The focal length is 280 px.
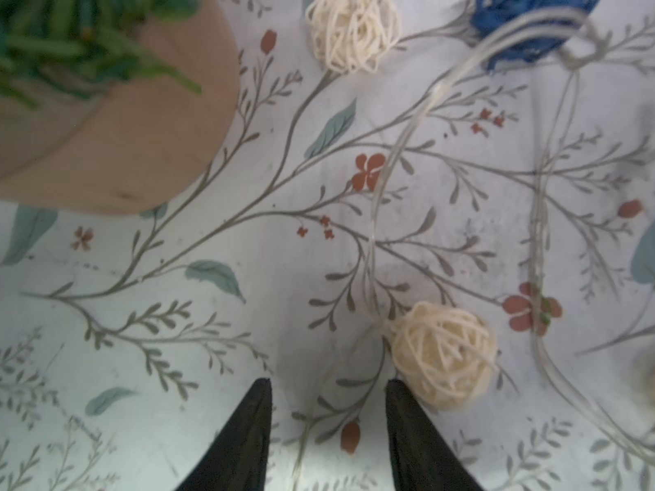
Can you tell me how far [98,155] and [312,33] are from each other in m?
0.086

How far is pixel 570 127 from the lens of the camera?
104 mm

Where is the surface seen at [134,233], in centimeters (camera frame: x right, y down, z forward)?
(-8.3, -0.5, 11.8)

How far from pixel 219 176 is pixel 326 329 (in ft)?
0.243

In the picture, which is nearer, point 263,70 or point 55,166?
point 55,166

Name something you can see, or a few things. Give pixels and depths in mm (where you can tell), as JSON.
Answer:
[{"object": "cream woven ball", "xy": [443, 352], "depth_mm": 82}, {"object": "string light", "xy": [371, 239]}, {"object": "blue ball", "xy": [535, 45], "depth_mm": 98}]

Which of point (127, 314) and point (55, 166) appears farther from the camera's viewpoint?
point (127, 314)

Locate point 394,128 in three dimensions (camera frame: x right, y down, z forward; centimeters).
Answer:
(2.7, -4.4, 11.0)

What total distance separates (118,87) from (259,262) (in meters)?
0.067

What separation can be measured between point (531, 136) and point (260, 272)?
0.117m

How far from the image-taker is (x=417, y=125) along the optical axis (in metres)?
0.109

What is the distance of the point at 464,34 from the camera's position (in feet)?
0.357

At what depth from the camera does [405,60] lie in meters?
0.111

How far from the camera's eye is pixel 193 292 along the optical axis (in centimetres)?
11.4

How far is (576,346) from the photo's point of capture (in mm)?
101

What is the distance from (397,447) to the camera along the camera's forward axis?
8.5cm

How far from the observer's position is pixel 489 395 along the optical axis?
0.337ft
